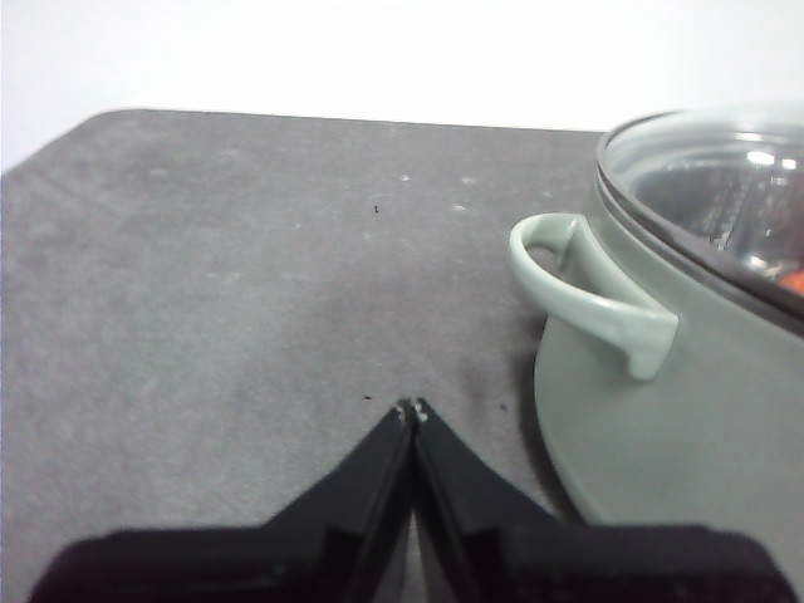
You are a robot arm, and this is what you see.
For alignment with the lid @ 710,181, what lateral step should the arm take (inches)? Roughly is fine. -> right: 6
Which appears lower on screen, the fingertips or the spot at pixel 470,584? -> the spot at pixel 470,584
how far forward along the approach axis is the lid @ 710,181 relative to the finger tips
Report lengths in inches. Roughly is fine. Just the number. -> 7
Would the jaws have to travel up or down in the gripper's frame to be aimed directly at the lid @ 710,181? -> up
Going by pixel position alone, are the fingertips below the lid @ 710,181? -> yes
